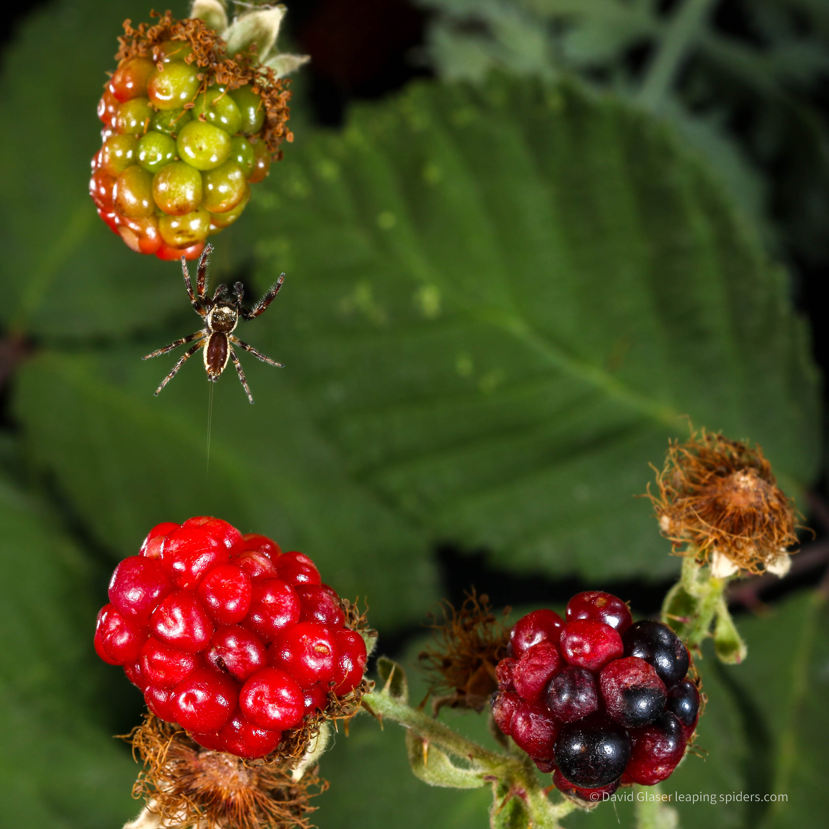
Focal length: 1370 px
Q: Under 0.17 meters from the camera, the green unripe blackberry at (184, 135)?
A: yes
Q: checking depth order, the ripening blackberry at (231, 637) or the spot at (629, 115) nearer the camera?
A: ripening blackberry at (231, 637)
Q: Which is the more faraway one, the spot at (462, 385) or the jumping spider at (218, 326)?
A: spot at (462, 385)
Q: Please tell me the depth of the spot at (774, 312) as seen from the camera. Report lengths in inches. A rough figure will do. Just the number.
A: 5
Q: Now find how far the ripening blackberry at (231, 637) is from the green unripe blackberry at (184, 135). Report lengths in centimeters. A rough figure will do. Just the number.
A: 3
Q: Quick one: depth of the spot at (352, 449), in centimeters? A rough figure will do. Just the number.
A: 13
